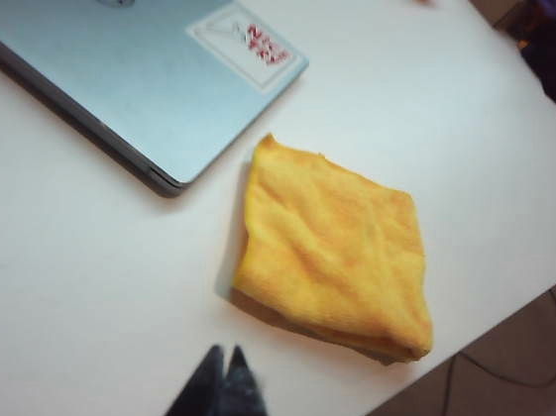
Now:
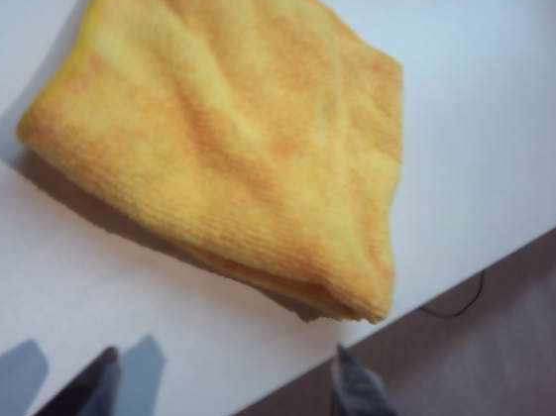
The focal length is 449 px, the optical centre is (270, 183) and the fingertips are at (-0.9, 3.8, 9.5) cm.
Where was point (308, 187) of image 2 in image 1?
[369, 282]
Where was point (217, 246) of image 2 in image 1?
[328, 323]
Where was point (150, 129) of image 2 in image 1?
[284, 268]
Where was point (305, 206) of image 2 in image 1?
[370, 293]
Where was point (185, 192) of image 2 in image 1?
[307, 297]
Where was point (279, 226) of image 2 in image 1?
[358, 306]
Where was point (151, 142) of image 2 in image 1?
[287, 274]
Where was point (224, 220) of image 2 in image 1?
[329, 308]
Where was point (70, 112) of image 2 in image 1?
[255, 269]
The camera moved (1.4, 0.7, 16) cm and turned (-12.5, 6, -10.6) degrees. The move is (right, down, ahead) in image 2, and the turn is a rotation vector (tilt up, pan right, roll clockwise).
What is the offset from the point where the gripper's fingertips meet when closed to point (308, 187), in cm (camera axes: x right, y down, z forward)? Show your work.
In image 1: (369, 282)
Lens distortion: small
Without the rotation = (369, 282) rotated by (12.5, -6, 10.6) degrees = (309, 194)
Disparity in y = 194 - 187 = 7 px, too small to triangulate
Estimated depth: about 18.7 cm
Right of the camera = (x - centre x) * depth / focal length = (308 - 270) * 18.7 / 449 = 1.6 cm
Down from the camera = (y - centre y) * depth / focal length = (187 - 183) * 18.7 / 449 = 0.2 cm
Offset = (right, down, depth) - fingertips = (1.6, 0.2, 18.7) - (-0.9, 3.8, 9.5) = (2.5, -3.6, 9.2) cm
Would the fingertips close on that exact spot? no
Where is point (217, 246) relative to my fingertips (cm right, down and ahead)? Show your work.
In image 1: (328, 323)
Lens distortion: small
Without the rotation = (328, 323) rotated by (12.5, -6, 10.6) degrees = (263, 224)
Disparity in x = 263 - 217 = 46 px
Pixels from centre = 263 - 270 = -7 px
Depth = (focal length * move right - pixels from centre * move ahead) / disparity = (449 * 1.4 - (-7) * 16) / 46 = (628.6 - (-112)) / 46 = 740.6 / 46 = 16.1 cm
Right of the camera = (x - centre x) * depth / focal length = (217 - 270) * 16.1 / 449 = -1.9 cm
Down from the camera = (y - centre y) * depth / focal length = (246 - 183) * 16.1 / 449 = 2.3 cm
Offset = (right, down, depth) - fingertips = (-1.9, 2.3, 16.1) - (-0.9, 3.8, 9.5) = (-1.0, -1.5, 6.6) cm
Would the fingertips close on that exact spot? no
